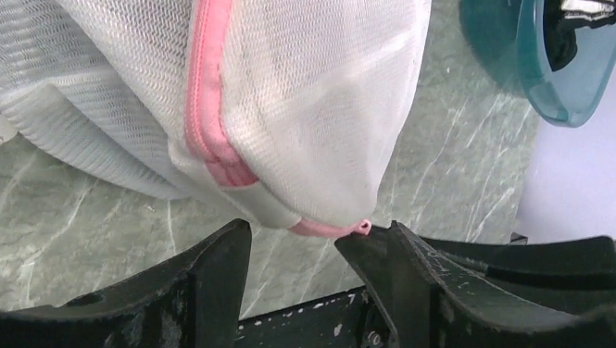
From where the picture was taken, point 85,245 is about 21 centimeters away.
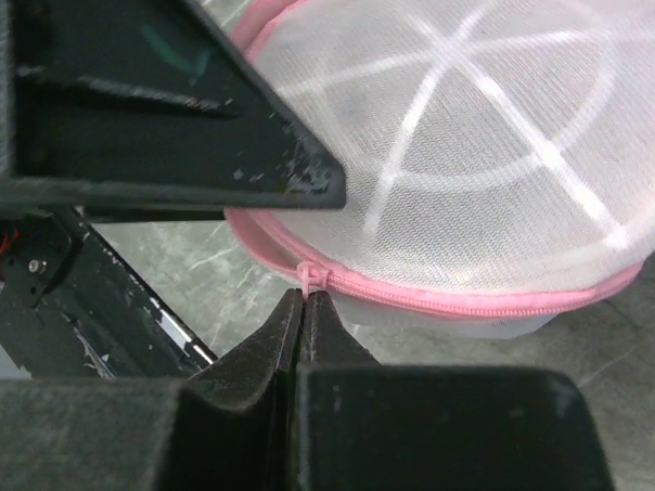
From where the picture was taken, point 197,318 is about 32 centimeters away.
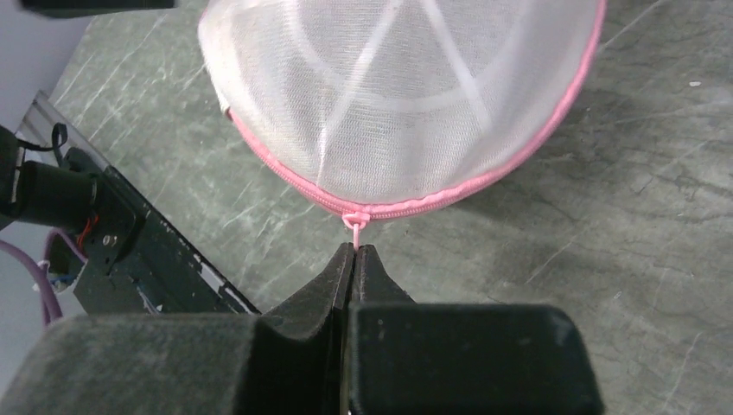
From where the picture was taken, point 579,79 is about 14 centimeters away.
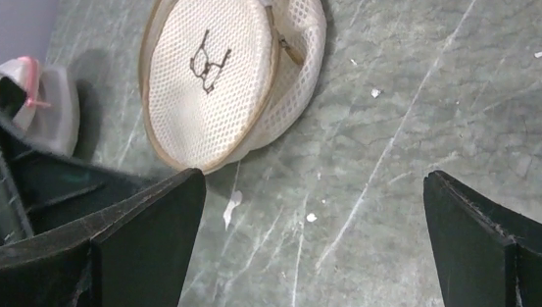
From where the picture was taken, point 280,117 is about 30 centimeters away.
